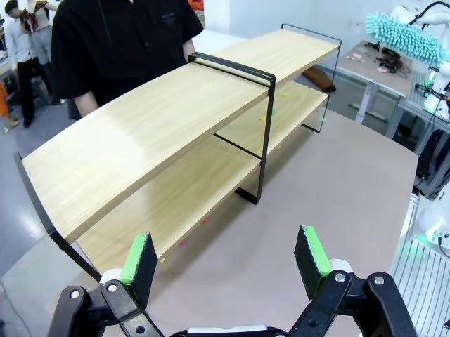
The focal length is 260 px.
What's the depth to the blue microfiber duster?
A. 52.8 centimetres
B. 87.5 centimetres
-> A.
